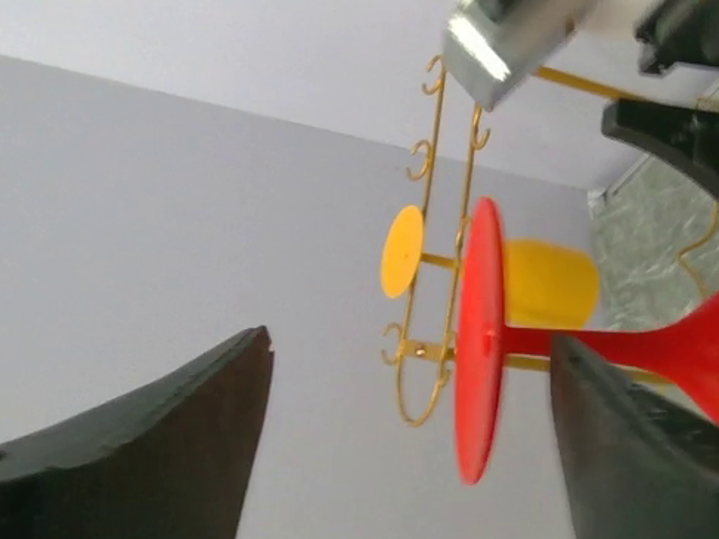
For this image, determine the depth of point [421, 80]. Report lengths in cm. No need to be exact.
74 centimetres

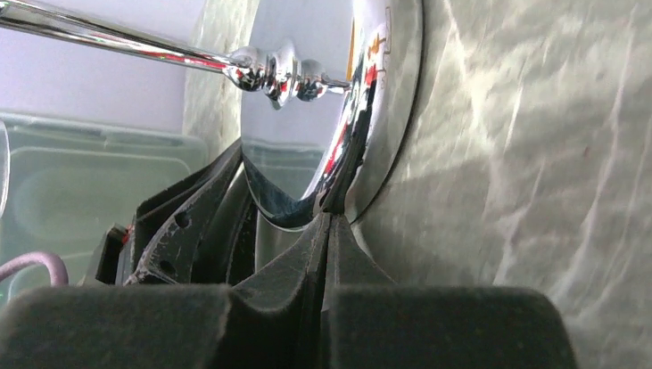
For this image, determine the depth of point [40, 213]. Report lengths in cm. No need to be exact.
33 centimetres

